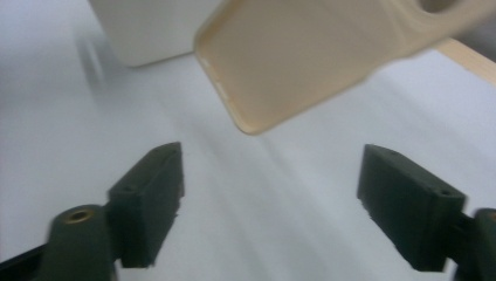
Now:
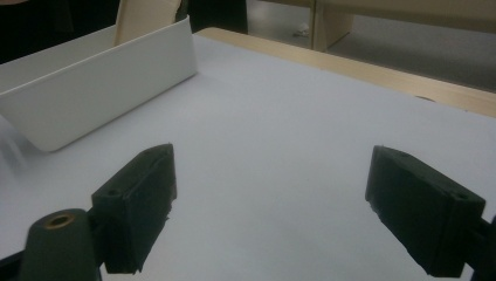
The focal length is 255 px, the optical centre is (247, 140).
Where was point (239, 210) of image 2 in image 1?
[344, 228]
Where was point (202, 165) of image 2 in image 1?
[304, 150]
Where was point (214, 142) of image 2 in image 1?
[321, 123]
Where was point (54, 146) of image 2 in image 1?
[134, 63]
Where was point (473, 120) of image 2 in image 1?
out of view
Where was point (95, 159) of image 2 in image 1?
[177, 95]
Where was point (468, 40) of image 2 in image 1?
out of view
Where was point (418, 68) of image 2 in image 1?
out of view
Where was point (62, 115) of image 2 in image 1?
[153, 28]
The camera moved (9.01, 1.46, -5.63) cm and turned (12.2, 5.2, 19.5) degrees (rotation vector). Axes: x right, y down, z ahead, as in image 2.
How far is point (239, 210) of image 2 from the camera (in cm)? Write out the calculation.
Match in image 1: (344, 228)
Lens distortion: small
Without the rotation = (344, 228) rotated by (-12.2, -5.2, -19.5) degrees = (360, 252)
Parallax in x = 360 - 239 = 121 px
Pixels from centre = 360 - 247 = 113 px
Depth = (focal length * move right - pixels from centre * move ahead) / parallax = (255 * 9.01 - 113 * (-5.63)) / 121 = (2297.55 - (-636.19)) / 121 = 2933.74 / 121 = 24.2 cm
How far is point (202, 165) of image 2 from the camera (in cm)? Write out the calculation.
Match in image 1: (304, 150)
Lens distortion: small
Without the rotation = (304, 150) rotated by (-12.2, -5.2, -19.5) degrees = (291, 188)
Parallax in x = 291 - 202 = 89 px
Pixels from centre = 291 - 247 = 44 px
Depth = (focal length * move right - pixels from centre * move ahead) / parallax = (255 * 9.01 - 44 * (-5.63)) / 89 = (2297.55 - (-247.72)) / 89 = 2545.27 / 89 = 28.6 cm
